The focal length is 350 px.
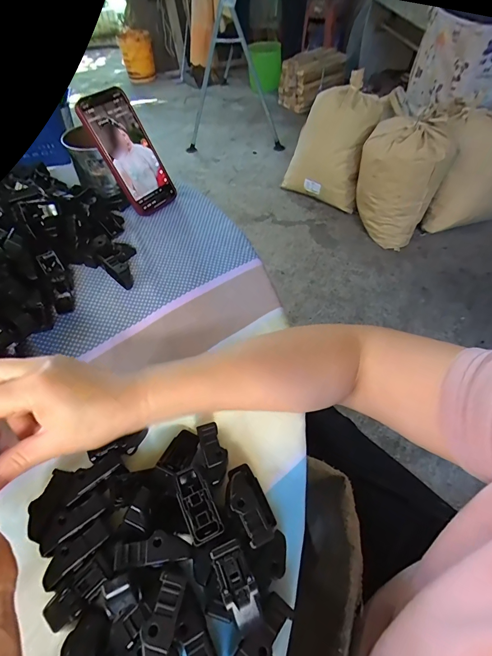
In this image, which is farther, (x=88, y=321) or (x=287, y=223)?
(x=287, y=223)

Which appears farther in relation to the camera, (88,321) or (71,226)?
(71,226)

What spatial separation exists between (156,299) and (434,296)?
1480 millimetres

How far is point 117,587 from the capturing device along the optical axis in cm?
20.8

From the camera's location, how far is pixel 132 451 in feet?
0.984

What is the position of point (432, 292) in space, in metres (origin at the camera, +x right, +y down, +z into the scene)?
(0.834, -0.158, 1.562)

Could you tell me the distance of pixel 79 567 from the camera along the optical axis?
0.789ft

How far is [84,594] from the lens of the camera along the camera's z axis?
9.13 inches

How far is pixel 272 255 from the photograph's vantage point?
5.534 feet

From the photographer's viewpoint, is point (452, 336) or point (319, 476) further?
point (452, 336)

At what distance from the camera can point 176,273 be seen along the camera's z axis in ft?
1.475

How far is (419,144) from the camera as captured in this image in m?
1.415

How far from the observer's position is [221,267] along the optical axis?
456 mm

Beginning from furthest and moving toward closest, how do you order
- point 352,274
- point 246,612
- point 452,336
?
1. point 352,274
2. point 452,336
3. point 246,612

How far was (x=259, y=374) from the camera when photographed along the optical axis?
0.992 feet

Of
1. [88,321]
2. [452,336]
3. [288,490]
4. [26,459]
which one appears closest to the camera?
[26,459]

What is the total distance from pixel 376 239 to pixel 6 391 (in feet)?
5.813

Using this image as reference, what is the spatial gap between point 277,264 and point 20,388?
1492mm

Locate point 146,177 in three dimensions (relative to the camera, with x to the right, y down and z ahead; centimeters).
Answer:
(-15.0, -22.5, 52.3)

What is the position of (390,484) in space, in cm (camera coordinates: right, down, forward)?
(20.0, 21.8, 48.6)

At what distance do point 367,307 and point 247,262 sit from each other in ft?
3.623

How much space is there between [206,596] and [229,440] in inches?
4.36

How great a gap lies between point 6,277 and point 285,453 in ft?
1.162
